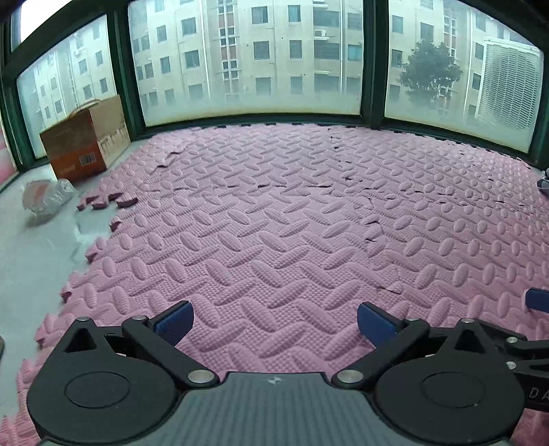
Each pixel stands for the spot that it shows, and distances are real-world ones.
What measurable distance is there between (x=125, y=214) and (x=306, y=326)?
255 mm

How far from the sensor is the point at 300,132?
1.484 feet

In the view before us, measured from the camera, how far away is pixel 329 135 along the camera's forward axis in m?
0.45

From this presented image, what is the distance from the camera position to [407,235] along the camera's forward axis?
22.3cm

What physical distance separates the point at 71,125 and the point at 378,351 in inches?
23.12

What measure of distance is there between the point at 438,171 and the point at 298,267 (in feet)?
1.00

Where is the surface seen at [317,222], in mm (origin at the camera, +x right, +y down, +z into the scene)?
(40, -18, 242)

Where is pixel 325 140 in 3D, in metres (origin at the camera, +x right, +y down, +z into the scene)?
(0.087, -0.177, 0.418)

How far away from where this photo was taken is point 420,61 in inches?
16.12

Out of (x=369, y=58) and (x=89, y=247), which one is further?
(x=369, y=58)

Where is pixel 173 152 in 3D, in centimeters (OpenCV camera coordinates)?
(-18.7, -16.4, 42.1)

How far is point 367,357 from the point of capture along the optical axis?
7.0 cm

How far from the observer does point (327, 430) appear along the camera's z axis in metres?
0.04

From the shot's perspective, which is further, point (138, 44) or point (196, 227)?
point (138, 44)

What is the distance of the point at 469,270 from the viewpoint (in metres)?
0.18

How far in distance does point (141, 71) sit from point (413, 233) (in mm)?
689

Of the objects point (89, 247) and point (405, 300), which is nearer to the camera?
point (405, 300)

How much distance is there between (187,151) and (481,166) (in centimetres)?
57.1

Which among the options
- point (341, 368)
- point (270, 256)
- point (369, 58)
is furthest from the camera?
point (369, 58)

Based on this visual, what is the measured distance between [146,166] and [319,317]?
14.77 inches

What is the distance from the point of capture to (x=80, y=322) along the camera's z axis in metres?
0.08

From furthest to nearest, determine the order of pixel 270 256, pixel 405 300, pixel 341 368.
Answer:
pixel 270 256 > pixel 405 300 > pixel 341 368

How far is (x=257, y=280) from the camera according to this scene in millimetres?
192
